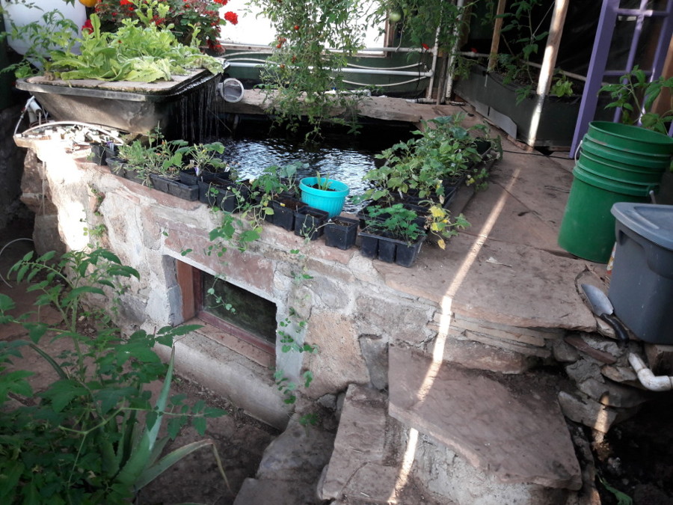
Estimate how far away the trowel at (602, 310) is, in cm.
174.2
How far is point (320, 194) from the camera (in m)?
2.215
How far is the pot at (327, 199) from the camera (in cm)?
227.5
